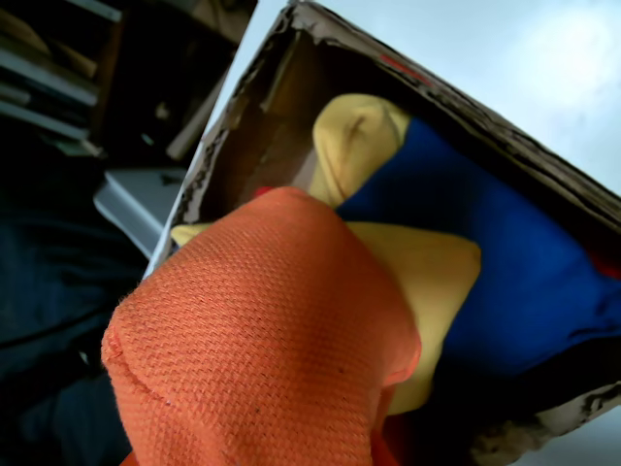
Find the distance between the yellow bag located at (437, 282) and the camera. 8.8 cm, roughly.
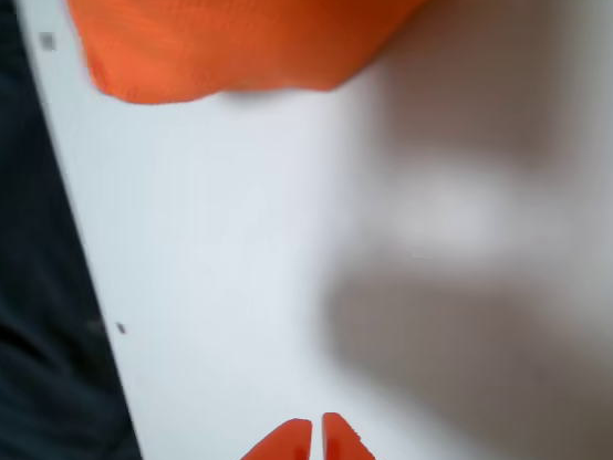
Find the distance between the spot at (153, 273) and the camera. 14.4 cm, roughly.
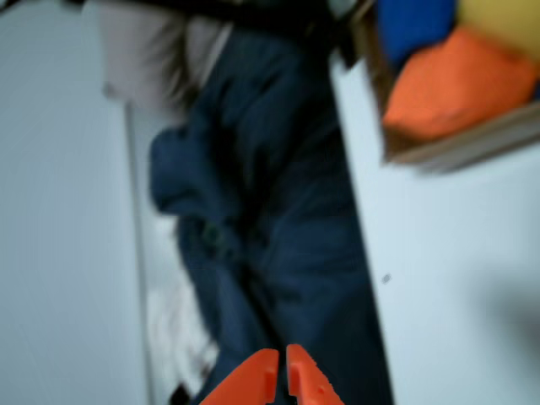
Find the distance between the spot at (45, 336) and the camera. 73.7 cm, roughly.
